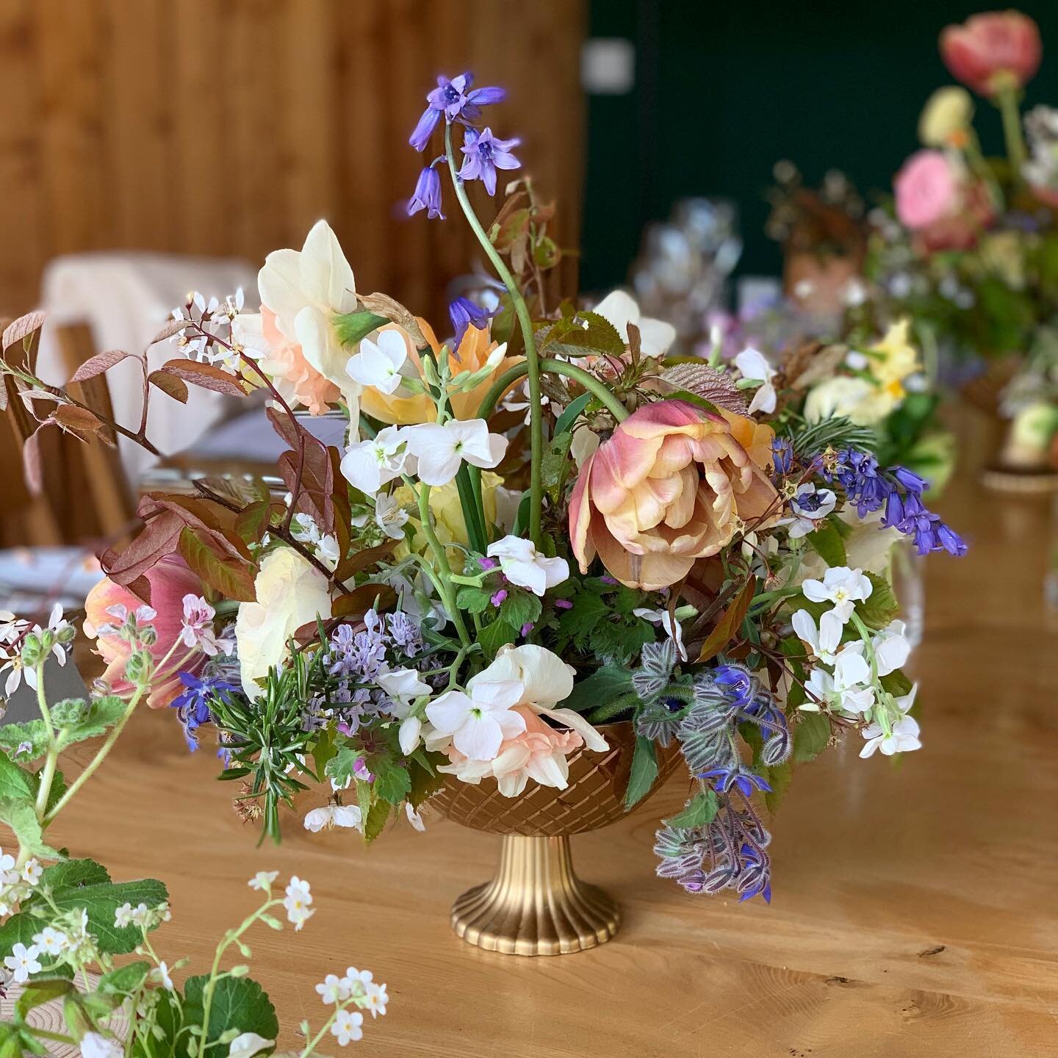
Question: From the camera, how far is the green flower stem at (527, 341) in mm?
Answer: 1017 millimetres

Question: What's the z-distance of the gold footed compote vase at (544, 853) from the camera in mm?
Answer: 1229 millimetres

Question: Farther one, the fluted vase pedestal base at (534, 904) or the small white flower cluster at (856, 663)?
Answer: the fluted vase pedestal base

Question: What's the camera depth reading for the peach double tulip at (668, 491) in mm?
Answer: 974 millimetres

